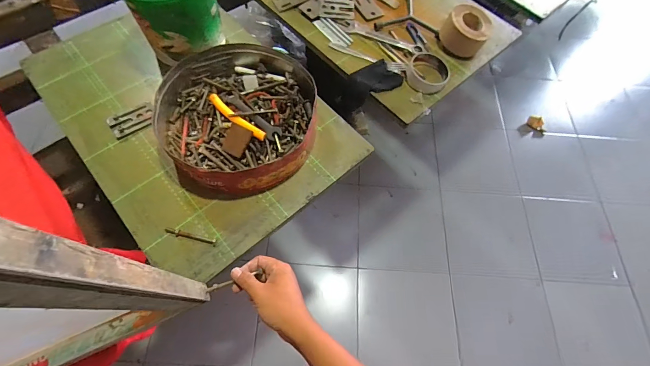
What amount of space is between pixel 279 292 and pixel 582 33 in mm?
2256

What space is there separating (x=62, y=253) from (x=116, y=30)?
2.246 feet

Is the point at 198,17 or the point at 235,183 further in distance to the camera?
the point at 198,17

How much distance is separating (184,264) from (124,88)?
0.38 metres

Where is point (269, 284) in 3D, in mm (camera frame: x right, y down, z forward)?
(-73, 134, 428)

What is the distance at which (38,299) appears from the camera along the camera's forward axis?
6.91 inches

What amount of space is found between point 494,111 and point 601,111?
2.868 ft

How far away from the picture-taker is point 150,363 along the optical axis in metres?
1.21

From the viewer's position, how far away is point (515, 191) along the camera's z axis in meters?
1.55

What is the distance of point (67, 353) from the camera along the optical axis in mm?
390

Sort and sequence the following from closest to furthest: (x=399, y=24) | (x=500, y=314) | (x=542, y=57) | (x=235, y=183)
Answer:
(x=235, y=183) → (x=399, y=24) → (x=500, y=314) → (x=542, y=57)

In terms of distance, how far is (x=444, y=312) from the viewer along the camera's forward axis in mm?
1352

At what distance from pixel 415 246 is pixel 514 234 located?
1.560 feet

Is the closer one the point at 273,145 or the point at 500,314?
the point at 273,145

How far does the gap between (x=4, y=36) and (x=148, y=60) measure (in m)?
0.29

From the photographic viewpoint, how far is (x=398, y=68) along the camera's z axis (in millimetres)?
653

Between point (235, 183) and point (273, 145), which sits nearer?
point (235, 183)

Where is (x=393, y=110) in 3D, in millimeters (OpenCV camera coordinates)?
(132, -139, 618)

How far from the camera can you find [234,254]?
0.49 m

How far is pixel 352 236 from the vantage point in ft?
4.64

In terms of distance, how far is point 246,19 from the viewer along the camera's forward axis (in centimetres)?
122.3

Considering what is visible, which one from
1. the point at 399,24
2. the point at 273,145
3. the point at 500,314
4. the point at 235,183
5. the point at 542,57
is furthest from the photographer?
the point at 542,57

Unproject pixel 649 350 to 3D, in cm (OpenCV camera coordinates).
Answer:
(134.8, 69.6, 134.5)
